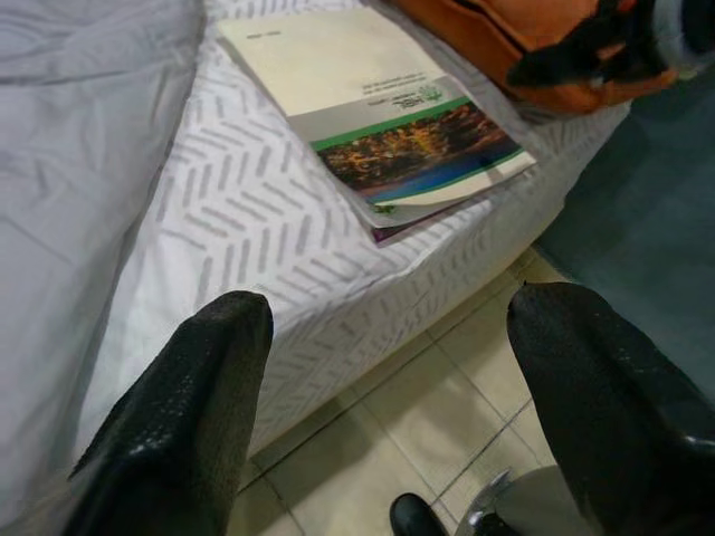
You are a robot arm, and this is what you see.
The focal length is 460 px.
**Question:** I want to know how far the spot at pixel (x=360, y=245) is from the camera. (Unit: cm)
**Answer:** I'd say 34.5cm.

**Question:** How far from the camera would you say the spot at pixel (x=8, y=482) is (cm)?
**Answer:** The camera is 20.0cm from the spot at pixel (x=8, y=482).

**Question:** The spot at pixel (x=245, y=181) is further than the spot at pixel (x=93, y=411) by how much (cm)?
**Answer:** Something like 9.4cm.

